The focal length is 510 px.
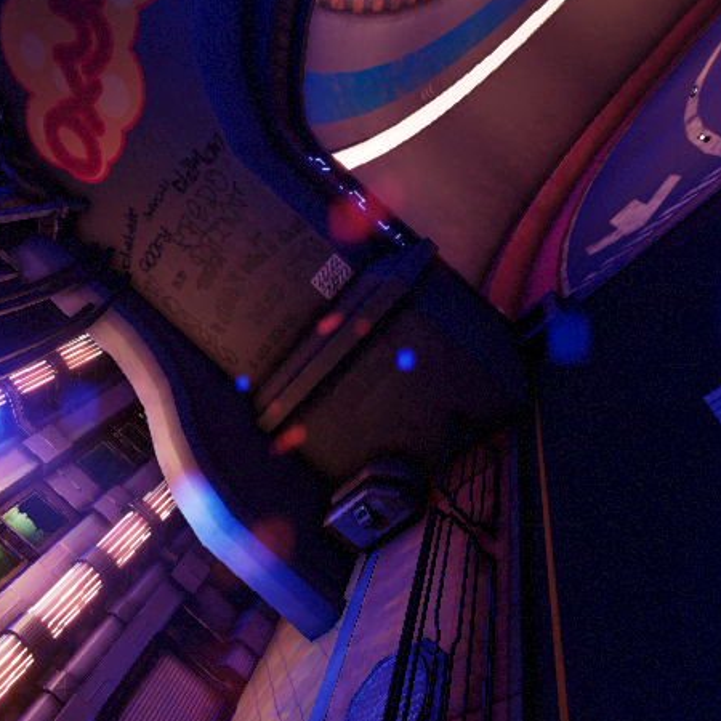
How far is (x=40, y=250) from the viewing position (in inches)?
453

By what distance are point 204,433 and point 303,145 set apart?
892 centimetres

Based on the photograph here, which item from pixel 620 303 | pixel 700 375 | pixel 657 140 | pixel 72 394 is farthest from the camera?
pixel 657 140

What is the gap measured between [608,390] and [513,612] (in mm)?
4575

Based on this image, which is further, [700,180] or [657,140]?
[657,140]

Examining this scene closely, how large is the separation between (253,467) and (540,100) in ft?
98.7

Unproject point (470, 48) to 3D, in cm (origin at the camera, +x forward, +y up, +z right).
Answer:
(2984, 1734, 593)

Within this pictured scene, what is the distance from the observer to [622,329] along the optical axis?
10.9 metres

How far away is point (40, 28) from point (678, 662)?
51.3 feet

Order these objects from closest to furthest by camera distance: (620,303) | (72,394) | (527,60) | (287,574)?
(287,574) → (620,303) → (72,394) → (527,60)

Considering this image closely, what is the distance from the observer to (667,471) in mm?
6715

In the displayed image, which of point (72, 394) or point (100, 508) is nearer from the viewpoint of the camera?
point (100, 508)

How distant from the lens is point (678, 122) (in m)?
21.0

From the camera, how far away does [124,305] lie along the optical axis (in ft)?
39.4

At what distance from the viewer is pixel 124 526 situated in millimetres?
11304

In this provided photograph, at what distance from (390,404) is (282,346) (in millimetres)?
3009

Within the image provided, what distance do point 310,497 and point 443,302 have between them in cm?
564

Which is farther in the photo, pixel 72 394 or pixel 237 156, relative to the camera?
pixel 72 394

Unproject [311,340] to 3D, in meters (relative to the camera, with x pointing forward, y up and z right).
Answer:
(12.13, 0.46, -1.22)

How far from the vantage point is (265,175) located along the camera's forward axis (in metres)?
11.4

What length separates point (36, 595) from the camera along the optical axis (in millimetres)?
9665

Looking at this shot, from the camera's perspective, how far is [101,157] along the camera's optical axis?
1193 cm

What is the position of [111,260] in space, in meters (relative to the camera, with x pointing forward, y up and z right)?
(12.93, 2.61, -6.57)
